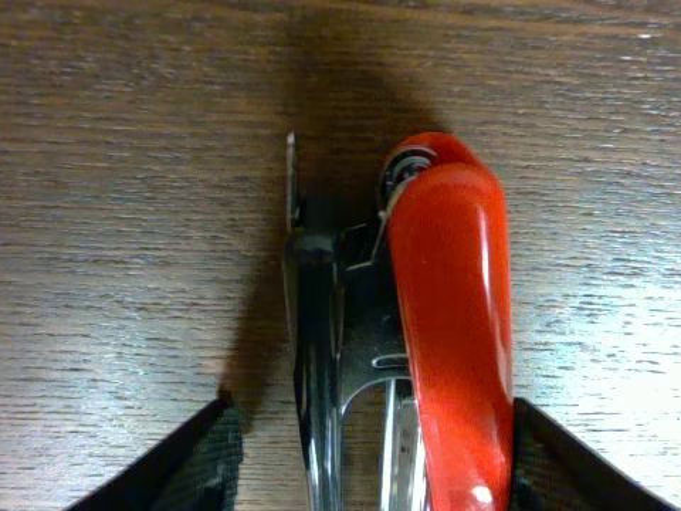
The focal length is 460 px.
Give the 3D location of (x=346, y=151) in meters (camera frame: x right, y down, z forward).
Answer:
(0.001, -0.017, 0.075)

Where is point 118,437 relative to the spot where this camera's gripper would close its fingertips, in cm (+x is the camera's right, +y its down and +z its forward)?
(-5.4, 0.6, 0.8)

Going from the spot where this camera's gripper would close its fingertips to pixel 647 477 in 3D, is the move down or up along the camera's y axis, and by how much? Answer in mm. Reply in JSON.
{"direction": "down", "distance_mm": 21}

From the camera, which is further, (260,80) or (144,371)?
(144,371)

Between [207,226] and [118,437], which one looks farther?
[118,437]

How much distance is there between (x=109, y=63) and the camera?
71 millimetres

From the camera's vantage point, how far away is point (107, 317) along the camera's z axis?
0.090 metres

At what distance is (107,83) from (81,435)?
2.92 inches

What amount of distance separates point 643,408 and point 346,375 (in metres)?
0.072

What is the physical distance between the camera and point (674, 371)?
0.304 ft

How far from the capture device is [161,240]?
83 millimetres

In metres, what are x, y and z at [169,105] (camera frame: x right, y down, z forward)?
(-0.026, -0.023, 0.073)

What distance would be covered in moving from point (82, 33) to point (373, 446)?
3.53 inches

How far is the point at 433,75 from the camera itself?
0.070 metres

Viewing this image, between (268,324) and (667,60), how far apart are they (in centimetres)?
8.1

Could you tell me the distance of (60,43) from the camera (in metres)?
0.070

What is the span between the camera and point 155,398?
98 mm

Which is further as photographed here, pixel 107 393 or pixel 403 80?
pixel 107 393

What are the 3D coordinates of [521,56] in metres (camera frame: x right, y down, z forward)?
(0.028, -0.031, 0.069)

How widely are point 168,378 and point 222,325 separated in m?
0.018

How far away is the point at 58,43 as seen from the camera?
0.070 metres

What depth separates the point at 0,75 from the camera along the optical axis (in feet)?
0.238

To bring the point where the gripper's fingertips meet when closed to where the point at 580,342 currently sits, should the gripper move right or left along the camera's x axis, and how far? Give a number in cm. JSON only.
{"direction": "right", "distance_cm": 4.3}

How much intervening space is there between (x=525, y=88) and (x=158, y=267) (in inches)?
2.74

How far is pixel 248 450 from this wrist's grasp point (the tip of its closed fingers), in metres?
0.030
